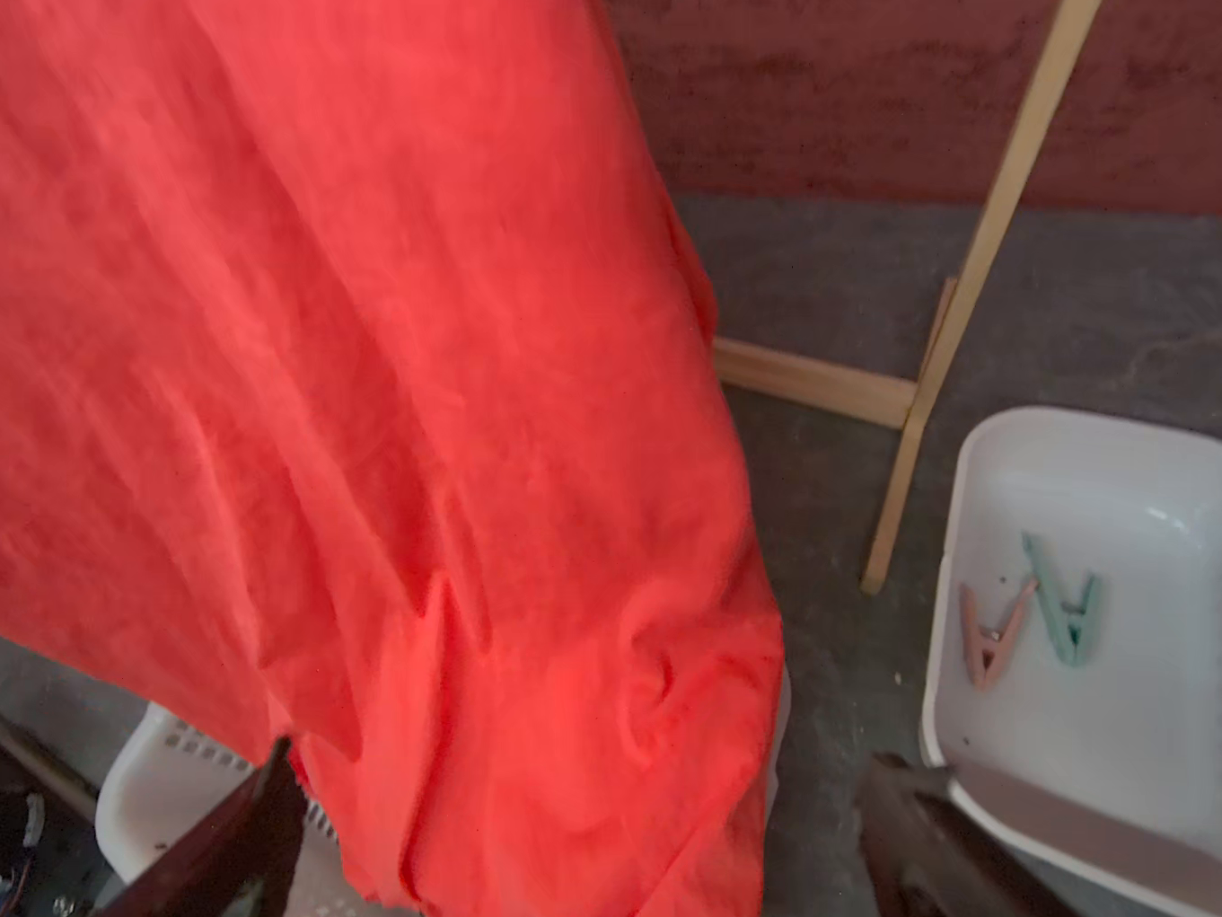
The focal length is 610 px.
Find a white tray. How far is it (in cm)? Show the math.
Position in the image: (1155, 767)
Edges: (1123, 894), (1182, 432)
Apparent size = sqrt((1182 - 1123)^2 + (894 - 432)^2) = 466 px
Real size ≈ 24.5 cm
Depth = focal length * real size / apparent size = 610 * 24.5 / 466 = 32.1 cm
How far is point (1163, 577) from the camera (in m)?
0.379
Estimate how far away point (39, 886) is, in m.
0.436
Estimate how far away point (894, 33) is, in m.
0.499
